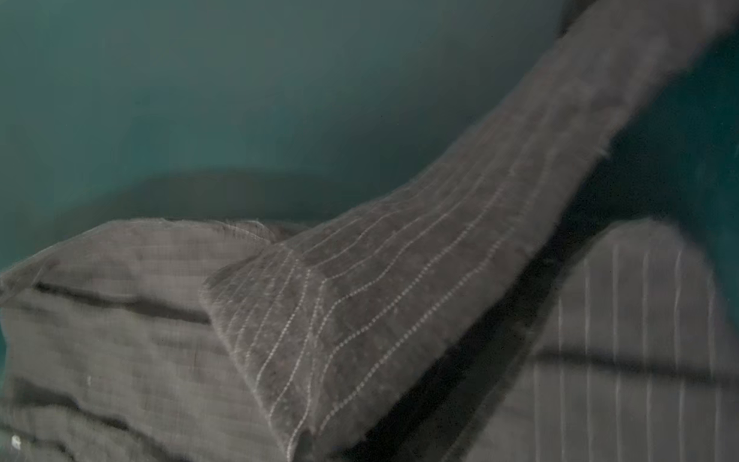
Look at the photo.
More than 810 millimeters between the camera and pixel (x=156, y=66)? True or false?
false
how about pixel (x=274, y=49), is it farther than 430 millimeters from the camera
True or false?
false
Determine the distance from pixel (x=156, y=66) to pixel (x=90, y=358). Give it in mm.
about 270 millimeters
